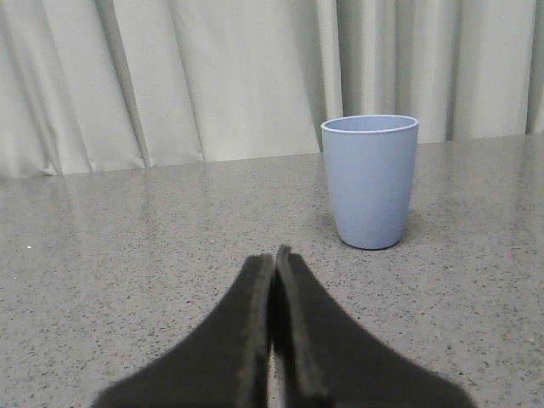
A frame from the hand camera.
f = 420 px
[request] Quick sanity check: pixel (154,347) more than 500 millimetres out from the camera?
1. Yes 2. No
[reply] 2. No
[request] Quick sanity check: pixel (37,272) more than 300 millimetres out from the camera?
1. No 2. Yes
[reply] 2. Yes
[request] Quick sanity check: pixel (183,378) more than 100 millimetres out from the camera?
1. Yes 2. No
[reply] 2. No
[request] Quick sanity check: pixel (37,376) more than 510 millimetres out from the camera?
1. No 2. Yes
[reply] 1. No
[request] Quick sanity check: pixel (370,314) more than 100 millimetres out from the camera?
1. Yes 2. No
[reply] 1. Yes
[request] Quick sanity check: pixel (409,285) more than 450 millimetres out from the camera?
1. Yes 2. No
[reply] 2. No
